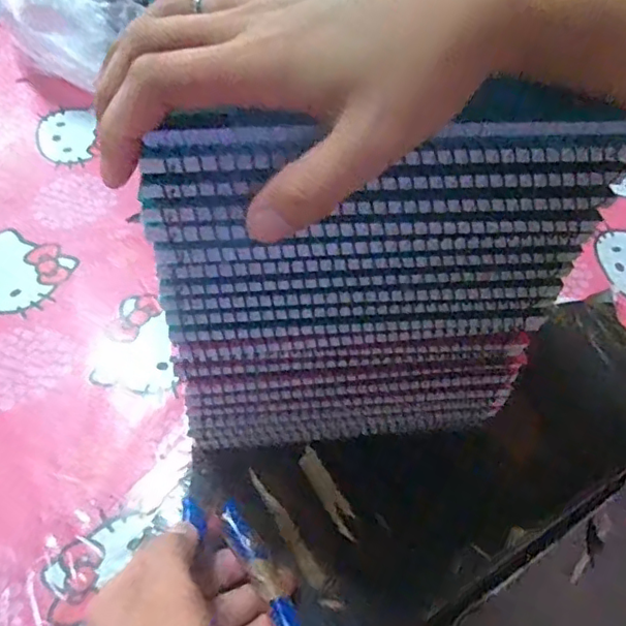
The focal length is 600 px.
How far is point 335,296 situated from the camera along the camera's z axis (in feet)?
0.948

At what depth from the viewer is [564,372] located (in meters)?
0.476

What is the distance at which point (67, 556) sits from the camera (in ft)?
1.178

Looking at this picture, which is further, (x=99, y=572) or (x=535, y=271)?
(x=99, y=572)

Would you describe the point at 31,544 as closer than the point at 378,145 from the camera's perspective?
No

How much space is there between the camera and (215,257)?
10.09 inches

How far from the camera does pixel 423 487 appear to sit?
47.3 centimetres

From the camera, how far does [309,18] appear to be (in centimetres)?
20.5

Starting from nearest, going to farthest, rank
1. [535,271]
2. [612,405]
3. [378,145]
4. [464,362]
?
[378,145]
[535,271]
[464,362]
[612,405]

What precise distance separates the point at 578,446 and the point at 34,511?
384mm

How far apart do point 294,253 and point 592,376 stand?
31.9cm

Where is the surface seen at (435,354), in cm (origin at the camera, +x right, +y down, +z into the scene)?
(7.0, 2.4, 34.1)

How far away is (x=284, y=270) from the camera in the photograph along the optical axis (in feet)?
0.882

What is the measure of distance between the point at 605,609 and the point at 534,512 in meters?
1.026

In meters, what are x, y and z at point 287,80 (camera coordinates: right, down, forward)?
(-0.008, -0.079, 0.201)

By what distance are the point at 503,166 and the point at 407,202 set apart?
0.040 metres

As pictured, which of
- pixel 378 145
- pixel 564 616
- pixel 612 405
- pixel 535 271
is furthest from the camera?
pixel 564 616

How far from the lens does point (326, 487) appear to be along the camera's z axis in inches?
15.32

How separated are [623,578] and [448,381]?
1214 mm

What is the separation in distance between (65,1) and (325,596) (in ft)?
1.697

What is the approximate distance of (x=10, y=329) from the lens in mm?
448

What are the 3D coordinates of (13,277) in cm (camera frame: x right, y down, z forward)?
(-22.9, -2.8, 47.3)

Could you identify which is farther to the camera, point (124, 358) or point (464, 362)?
point (124, 358)
